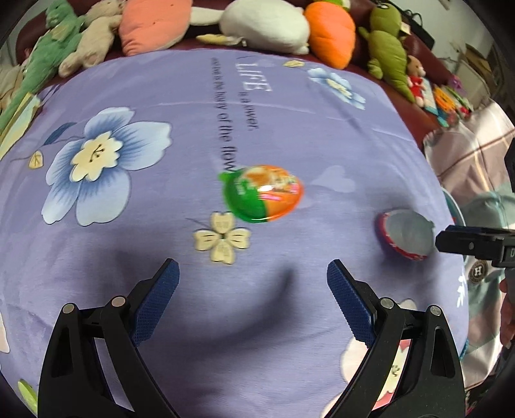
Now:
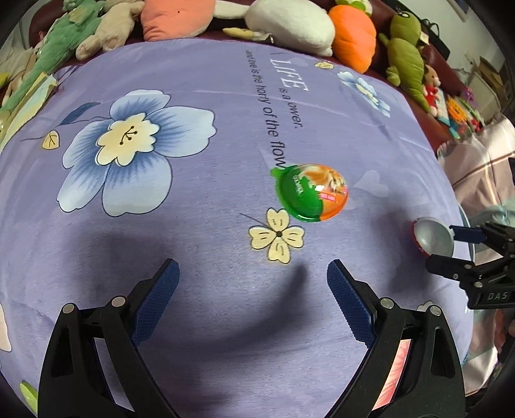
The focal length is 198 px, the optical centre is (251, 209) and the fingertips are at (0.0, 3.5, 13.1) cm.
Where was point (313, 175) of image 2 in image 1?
[254, 176]
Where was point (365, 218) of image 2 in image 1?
[322, 215]
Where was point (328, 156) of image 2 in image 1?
[283, 155]
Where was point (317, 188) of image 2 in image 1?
[262, 189]
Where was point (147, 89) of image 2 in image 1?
[116, 106]
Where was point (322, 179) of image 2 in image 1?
[262, 180]
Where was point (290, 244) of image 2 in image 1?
[234, 245]
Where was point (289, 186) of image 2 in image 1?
[232, 189]
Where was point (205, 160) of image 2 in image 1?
[159, 171]
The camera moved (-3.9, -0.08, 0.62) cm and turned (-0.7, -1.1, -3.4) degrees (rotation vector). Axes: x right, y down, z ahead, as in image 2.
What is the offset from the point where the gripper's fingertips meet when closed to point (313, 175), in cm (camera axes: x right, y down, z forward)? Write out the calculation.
Same point in image 1: (254, 176)
Lens distortion: small
With the camera's turn undone = (254, 176) rotated by (0.7, 1.1, 3.4) degrees = (260, 174)
Parallax in x = 260 − 313 = -53 px
Pixels from centre = 260 − 251 = 9 px
Depth = (focal length × move right − pixels from centre × move ahead) ÷ parallax = (198 × (-3.9) − 9 × 0.62) ÷ (-53) = (-772.2 − 5.58) ÷ (-53) = -777.78 ÷ (-53) = 14.7 cm
Right of the camera = (x − centre x) × depth ÷ focal length = (313 − 251) × 14.7 ÷ 198 = 4.6 cm
Down from the camera = (y − centre y) × depth ÷ focal length = (175 − 209) × 14.7 ÷ 198 = -2.5 cm
From the fingertips = (right, down, depth) − fingertips = (4.6, -2.5, 14.7) − (0.0, 3.5, 13.1) = (4.6, -6.0, 1.6) cm
Between the fingers? no
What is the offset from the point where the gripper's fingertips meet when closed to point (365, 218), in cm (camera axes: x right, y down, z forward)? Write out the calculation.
Same point in image 1: (322, 215)
Lens distortion: too large to triangulate
Depth by eye ≈ 16.4 cm
Right of the camera ≈ 10.6 cm
Down from the camera ≈ 0.9 cm
From the fingertips = (right, down, depth) − fingertips = (10.6, 0.9, 16.4) − (0.0, 3.5, 13.1) = (10.6, -2.6, 3.3) cm
Between the fingers? no
